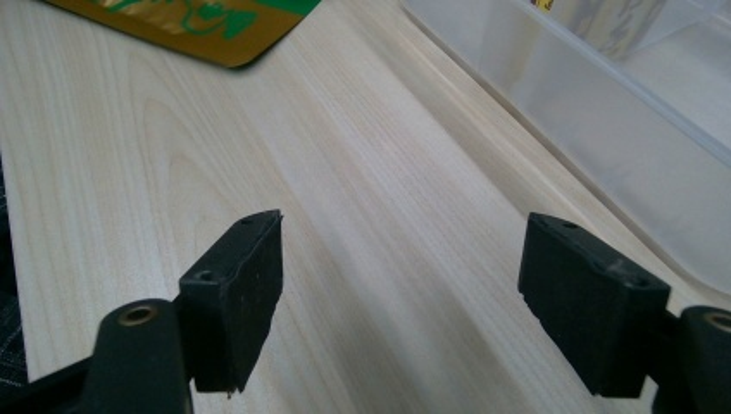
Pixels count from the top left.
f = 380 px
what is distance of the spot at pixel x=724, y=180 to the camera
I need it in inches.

That's 3.8 in.

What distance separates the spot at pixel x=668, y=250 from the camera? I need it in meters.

It's about 0.132 m away.

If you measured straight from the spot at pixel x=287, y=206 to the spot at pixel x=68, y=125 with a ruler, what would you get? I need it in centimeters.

approx 12.4 cm

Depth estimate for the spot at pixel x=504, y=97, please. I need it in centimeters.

It's roughly 16.9 cm from the lens.

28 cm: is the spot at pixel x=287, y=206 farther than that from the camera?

No

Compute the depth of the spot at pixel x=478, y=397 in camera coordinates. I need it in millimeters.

116 mm.

